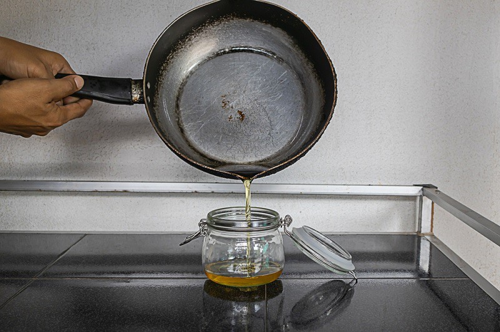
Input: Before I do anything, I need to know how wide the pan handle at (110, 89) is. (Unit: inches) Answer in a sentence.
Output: The width across the pan handle at (110, 89) works out to 1.2in.
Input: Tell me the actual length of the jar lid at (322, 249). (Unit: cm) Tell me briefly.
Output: At its longest, the jar lid at (322, 249) measures roughly 9.1cm.
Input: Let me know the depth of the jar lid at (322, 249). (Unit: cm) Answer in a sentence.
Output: In camera coordinates, the jar lid at (322, 249) has a depth of 92.6cm.
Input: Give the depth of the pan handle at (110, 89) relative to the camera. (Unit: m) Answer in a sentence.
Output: The distance between the lens and the pan handle at (110, 89) is 0.949m.
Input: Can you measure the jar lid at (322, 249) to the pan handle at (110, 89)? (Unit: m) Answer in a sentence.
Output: The segment joining the jar lid at (322, 249) and the pan handle at (110, 89) has a length of 0.330m.
